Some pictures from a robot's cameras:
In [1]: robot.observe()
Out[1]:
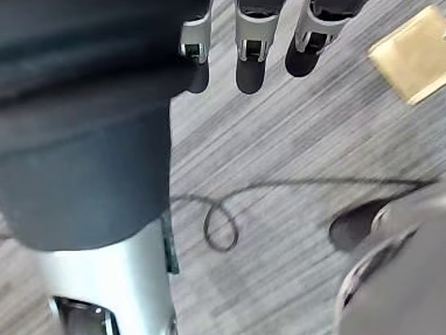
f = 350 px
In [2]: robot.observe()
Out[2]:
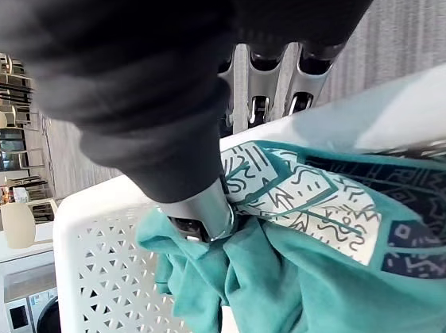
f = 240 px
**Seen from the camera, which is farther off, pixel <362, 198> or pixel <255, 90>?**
Pixel <255, 90>

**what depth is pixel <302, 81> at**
Around 0.125 meters

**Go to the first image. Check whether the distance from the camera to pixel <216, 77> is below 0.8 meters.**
Yes

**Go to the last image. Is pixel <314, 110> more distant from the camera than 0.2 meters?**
No

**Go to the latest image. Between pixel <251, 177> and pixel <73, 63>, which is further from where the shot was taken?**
Pixel <251, 177>

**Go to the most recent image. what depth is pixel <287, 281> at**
Around 0.101 meters

